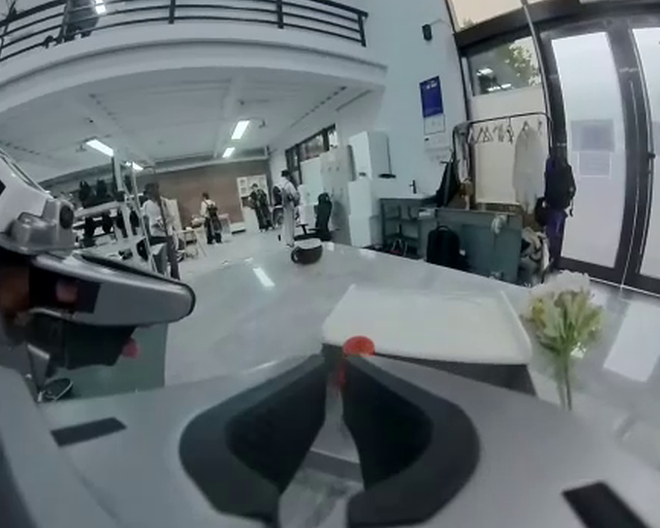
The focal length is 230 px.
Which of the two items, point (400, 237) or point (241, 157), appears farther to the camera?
point (241, 157)

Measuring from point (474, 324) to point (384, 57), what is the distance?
373.4 cm

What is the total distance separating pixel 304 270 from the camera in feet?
2.329

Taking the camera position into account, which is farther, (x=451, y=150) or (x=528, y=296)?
(x=451, y=150)

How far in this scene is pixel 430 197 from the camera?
2434 mm

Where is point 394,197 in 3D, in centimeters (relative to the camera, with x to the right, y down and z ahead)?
(83.6, -85.4, 284.8)

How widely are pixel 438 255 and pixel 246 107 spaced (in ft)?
12.942

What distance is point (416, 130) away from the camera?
8.306ft

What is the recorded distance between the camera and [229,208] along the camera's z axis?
593.6 centimetres

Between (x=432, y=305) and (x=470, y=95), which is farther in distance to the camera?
(x=470, y=95)

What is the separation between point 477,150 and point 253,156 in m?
5.506

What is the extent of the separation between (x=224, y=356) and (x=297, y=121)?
563.1 cm

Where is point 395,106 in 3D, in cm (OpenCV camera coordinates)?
(90.5, -214.4, 266.1)

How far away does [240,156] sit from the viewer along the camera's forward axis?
5.649 meters

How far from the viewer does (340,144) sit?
3.972 m

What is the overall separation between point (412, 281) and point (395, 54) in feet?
11.175

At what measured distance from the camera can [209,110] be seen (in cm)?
318.3

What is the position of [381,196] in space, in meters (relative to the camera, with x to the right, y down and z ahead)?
(0.724, -0.936, 3.061)

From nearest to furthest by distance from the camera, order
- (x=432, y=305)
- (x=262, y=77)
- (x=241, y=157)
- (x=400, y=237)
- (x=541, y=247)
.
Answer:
(x=432, y=305), (x=541, y=247), (x=262, y=77), (x=400, y=237), (x=241, y=157)

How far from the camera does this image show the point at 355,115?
133.19 inches

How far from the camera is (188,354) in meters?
0.369

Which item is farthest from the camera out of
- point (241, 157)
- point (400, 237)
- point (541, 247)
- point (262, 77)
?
point (241, 157)

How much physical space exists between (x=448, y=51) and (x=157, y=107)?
13.495 ft
